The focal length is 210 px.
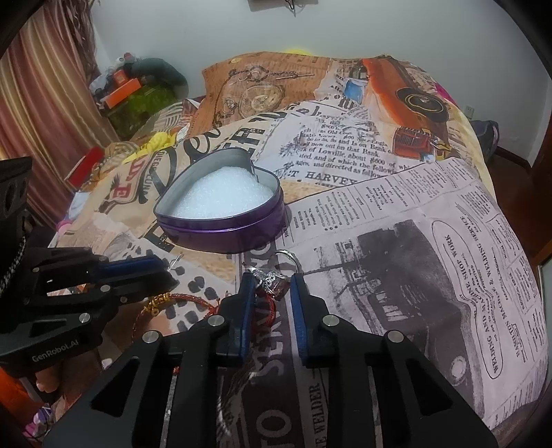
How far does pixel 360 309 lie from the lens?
0.350ft

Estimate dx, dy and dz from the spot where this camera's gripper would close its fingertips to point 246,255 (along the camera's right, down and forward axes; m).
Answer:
(-0.017, -0.016, 0.026)

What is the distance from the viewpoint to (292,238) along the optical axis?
0.508ft

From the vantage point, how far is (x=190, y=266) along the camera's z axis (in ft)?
0.492

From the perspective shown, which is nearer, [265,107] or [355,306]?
[355,306]

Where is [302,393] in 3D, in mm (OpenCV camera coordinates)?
(15, 72, 71)

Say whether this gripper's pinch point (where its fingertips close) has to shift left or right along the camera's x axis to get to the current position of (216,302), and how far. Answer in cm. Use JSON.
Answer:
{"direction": "left", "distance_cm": 3.5}

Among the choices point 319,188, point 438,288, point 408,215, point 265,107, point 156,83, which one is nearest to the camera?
point 438,288

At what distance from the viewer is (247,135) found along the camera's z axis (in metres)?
0.252

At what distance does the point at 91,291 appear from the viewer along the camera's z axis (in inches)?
3.46

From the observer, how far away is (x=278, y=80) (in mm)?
470

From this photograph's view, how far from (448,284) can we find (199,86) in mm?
1821

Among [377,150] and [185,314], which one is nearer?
[185,314]

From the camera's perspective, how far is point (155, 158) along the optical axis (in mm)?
291

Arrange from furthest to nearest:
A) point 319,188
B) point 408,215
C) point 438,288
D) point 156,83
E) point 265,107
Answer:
point 156,83
point 265,107
point 319,188
point 408,215
point 438,288

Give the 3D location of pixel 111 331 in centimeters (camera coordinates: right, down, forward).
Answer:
(-10.9, 7.2, 10.5)

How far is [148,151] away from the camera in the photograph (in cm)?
51.2

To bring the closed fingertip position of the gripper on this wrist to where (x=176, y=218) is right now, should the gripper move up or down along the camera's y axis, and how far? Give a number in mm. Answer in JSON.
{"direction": "up", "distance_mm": 43}

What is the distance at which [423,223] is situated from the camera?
0.442 feet

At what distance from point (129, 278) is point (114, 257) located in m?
0.082

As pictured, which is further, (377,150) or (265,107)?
(265,107)

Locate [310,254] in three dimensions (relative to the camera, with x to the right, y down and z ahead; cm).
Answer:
(2.8, 1.8, 14.2)

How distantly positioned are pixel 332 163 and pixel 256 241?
0.114m

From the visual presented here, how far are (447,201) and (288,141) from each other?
0.185 m

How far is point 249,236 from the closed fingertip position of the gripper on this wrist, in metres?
0.039

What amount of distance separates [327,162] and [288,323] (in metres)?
0.158

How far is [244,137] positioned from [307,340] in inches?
9.61
